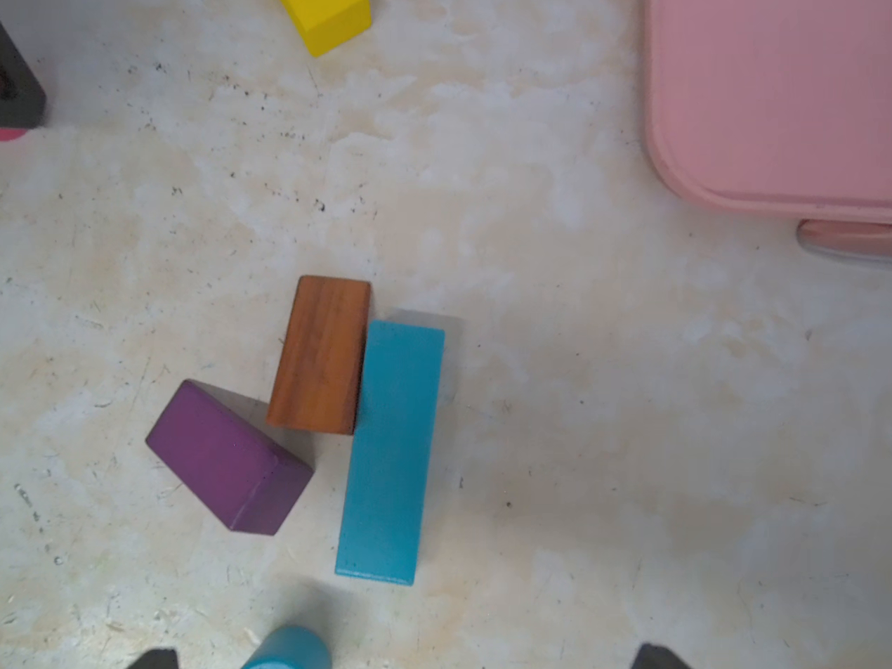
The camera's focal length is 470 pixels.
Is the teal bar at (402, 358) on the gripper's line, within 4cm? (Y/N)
Y
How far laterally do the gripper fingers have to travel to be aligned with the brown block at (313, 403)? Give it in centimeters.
Left 3.6cm
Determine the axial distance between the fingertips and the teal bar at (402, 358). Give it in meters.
About 0.102m
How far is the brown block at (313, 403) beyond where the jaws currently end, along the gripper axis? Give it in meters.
About 0.087m
